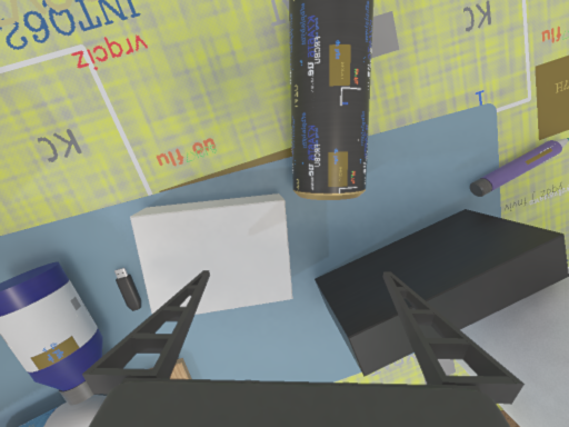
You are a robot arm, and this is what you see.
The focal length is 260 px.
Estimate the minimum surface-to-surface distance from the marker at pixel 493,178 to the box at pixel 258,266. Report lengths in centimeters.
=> 17.5
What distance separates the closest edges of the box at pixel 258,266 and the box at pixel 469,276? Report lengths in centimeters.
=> 2.5
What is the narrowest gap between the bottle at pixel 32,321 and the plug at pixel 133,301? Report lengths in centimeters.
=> 2.4
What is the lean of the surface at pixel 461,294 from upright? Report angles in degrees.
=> 90
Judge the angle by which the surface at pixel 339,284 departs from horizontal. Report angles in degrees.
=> 90
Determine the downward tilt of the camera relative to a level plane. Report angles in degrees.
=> 74
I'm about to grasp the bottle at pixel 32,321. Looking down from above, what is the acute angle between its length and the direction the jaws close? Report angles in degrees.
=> 73
